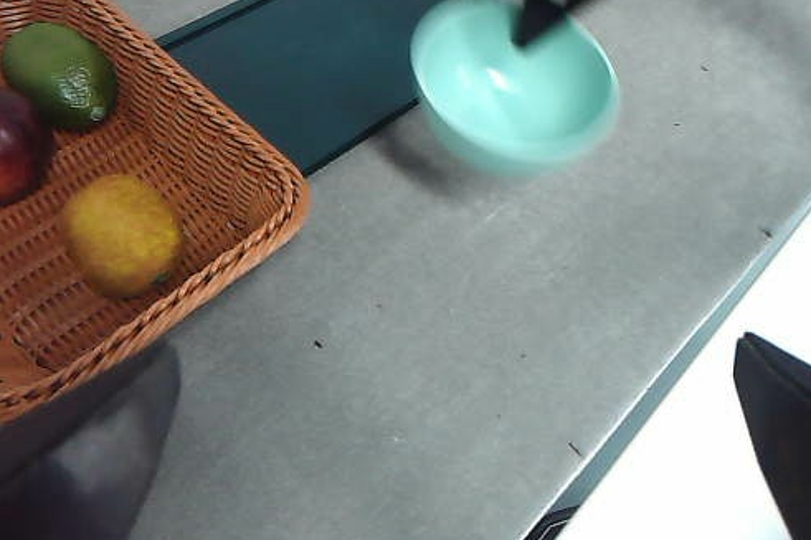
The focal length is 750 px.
left or right for the bowl at (516, 109)
Options: left | right
right
left or right for the wicker basket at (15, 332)
Options: right | left
left
left or right for the green fruit at (48, 61)
Options: left | right
left
Along the gripper's pointing direction, would the wicker basket lie beyond a 0.12 meters advance?
Options: No | Yes
Yes
How far is it, along the gripper's heading, from the fingertips to the bowl at (516, 109)?
Options: 0.207 meters | 0.112 meters | 0.380 meters
0.380 meters
How far ahead of your fingertips is the green fruit at (48, 61), counting only the way the gripper faces?
Options: 0.510 meters | 0.344 meters
0.344 meters
